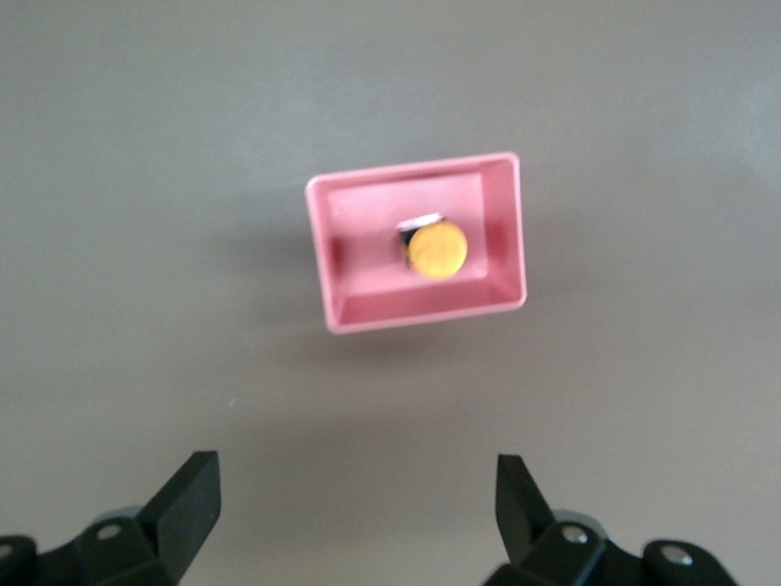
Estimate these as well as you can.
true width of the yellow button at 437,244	4.0 cm
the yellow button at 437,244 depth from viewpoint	31.6 cm
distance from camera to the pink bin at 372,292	40.1 cm
